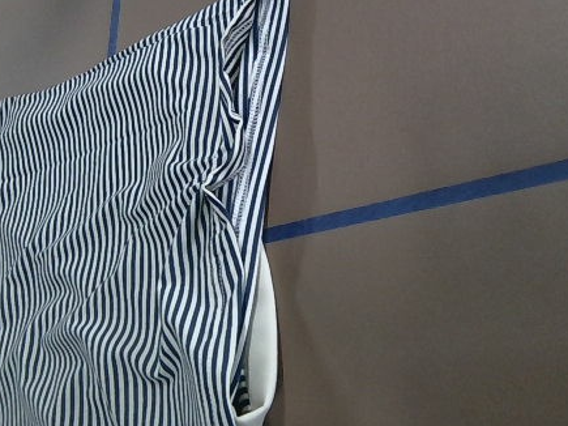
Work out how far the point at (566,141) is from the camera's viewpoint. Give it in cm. roughly 28.8 cm
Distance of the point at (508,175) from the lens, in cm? roughly 29.8 cm
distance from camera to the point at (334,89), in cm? roughly 37.4 cm
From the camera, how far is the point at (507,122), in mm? roughly 307 mm
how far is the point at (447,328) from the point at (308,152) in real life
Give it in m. roughly 0.137 m
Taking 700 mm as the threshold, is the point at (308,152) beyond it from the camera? no
